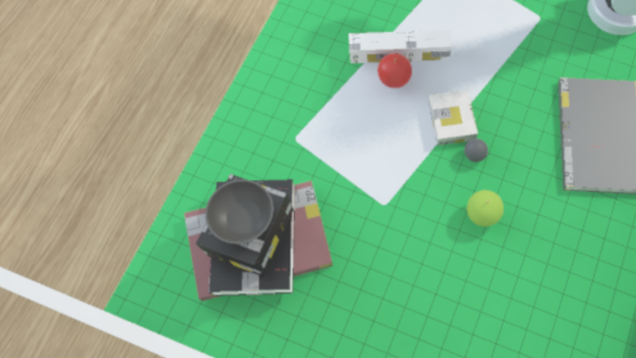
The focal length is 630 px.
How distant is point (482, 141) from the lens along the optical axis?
3.612 ft

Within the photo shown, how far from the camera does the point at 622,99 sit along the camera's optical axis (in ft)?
3.684

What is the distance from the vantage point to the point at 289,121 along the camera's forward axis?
119.7 cm

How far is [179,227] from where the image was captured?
3.743 ft

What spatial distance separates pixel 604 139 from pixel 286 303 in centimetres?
63.7

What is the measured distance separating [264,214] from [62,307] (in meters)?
0.308

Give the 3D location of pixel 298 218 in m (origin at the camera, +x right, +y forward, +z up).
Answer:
(-0.033, 1.100, -0.068)

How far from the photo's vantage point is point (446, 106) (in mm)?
1144

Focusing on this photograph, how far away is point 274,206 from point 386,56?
37.7cm

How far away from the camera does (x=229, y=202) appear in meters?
0.997

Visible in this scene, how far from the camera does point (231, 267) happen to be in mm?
1048

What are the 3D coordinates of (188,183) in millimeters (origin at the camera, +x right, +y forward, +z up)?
(-229, 1171, -8)

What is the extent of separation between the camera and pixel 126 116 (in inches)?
92.06
